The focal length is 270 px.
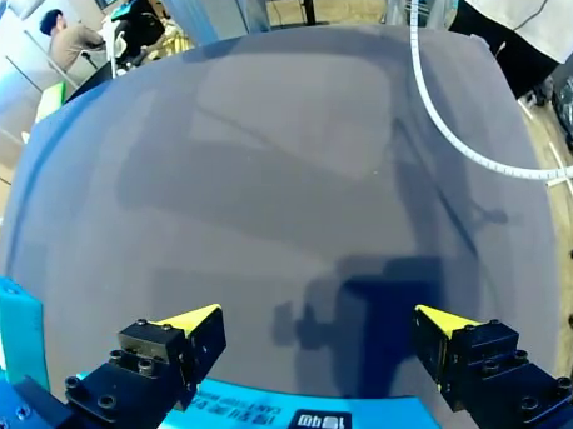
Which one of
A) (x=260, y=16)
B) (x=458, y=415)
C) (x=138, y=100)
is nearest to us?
(x=458, y=415)

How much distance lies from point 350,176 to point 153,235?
305mm

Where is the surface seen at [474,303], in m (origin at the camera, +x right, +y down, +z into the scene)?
(0.223, 0.111, 0.247)

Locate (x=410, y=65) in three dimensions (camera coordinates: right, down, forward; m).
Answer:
(0.211, -0.264, 0.374)

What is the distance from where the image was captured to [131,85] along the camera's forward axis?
0.538 metres

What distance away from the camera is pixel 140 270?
1.185ft

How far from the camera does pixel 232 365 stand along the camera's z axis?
0.290m

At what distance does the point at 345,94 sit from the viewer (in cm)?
37.8

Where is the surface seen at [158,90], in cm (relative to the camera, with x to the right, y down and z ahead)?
(-29.3, -26.9, 49.3)

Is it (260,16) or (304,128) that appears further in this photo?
(260,16)

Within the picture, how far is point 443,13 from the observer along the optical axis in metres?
1.025

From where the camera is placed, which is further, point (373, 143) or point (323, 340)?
point (373, 143)

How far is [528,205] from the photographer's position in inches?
10.23

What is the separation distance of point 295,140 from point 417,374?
34.8 centimetres

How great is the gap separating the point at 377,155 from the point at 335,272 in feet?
0.537

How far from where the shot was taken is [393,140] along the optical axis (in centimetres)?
33.6

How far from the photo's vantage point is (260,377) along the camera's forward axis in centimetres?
27.9

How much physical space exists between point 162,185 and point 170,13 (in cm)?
78.6

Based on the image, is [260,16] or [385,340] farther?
[260,16]

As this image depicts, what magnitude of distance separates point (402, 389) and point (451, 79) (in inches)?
18.97

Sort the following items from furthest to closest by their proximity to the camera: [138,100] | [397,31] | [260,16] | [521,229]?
[260,16] → [138,100] → [397,31] → [521,229]

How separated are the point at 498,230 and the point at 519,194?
2.97 inches

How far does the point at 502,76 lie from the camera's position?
0.330m
